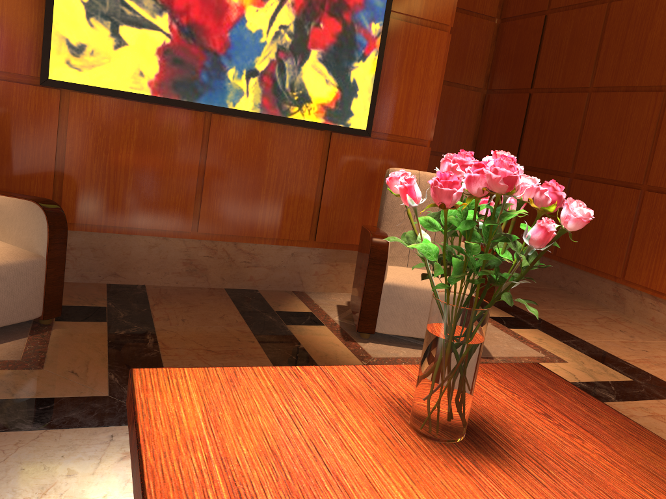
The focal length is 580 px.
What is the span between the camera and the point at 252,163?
3.69 m

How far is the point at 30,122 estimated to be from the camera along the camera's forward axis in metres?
3.19

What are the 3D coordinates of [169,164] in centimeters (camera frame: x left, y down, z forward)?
(99, -38, 350)

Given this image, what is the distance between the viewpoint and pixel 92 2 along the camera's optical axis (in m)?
3.12

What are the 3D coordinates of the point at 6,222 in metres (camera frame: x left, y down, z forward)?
(1.57, -0.02, 2.77)

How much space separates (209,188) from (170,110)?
526mm

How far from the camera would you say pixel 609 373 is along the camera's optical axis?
334 cm

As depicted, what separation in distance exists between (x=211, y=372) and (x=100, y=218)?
7.87 feet

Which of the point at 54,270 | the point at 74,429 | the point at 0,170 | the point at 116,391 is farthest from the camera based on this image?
the point at 0,170

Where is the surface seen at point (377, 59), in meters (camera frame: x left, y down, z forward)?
(-0.29, -1.10, 3.78)

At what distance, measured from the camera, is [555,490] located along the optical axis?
3.48 feet

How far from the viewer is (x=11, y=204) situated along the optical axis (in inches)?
108

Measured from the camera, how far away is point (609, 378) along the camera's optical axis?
325cm

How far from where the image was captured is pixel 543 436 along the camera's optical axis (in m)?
1.26

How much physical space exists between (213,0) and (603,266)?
12.7 ft

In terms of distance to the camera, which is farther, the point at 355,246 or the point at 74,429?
the point at 355,246

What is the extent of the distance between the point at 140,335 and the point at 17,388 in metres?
0.72

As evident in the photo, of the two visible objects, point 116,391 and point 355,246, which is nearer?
point 116,391

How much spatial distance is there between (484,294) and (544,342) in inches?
111

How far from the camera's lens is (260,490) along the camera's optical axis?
928 millimetres

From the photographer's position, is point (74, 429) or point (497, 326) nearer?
point (74, 429)

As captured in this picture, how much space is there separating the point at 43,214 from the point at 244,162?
132 centimetres

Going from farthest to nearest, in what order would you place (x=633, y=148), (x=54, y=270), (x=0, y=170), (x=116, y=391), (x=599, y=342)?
1. (x=633, y=148)
2. (x=599, y=342)
3. (x=0, y=170)
4. (x=54, y=270)
5. (x=116, y=391)
